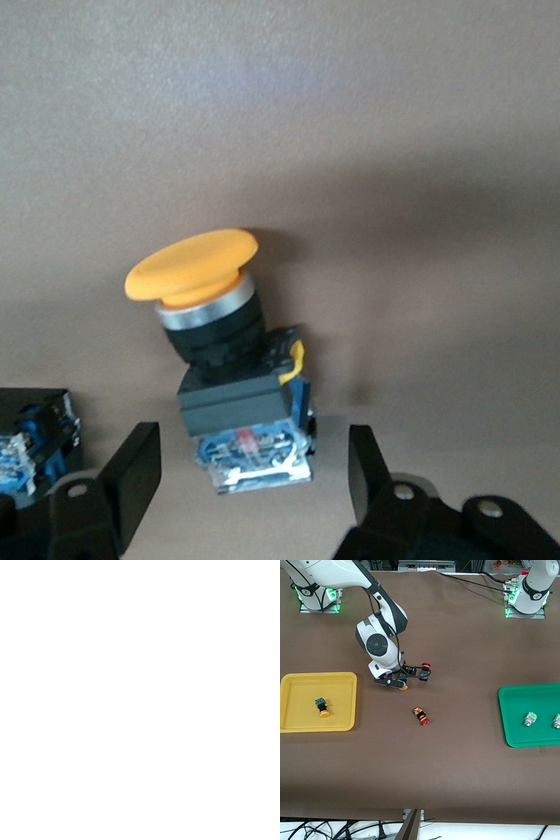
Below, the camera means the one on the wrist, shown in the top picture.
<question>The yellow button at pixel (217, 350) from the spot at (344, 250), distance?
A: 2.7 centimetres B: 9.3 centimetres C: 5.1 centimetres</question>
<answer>C: 5.1 centimetres</answer>
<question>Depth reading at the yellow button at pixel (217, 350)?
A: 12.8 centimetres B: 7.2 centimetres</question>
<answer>A: 12.8 centimetres</answer>
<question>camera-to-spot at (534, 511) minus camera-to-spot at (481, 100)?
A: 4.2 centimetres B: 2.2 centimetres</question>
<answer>A: 4.2 centimetres</answer>
